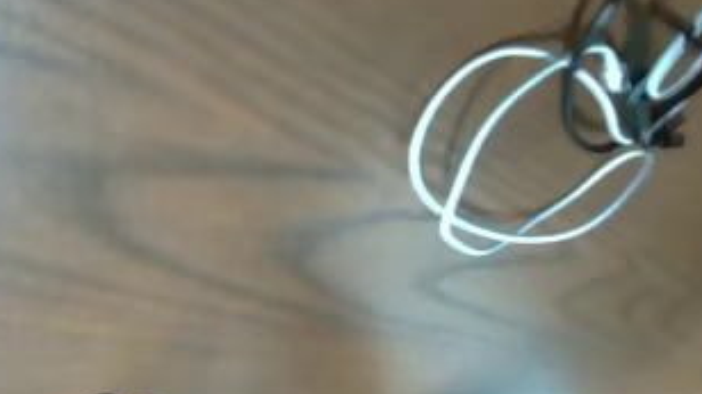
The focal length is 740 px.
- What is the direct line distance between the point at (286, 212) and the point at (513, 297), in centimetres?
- 20.0 centimetres
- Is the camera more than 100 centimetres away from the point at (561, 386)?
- nope
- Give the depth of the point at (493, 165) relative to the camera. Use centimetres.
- 32.0 centimetres
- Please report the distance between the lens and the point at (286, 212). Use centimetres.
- 28.9 centimetres
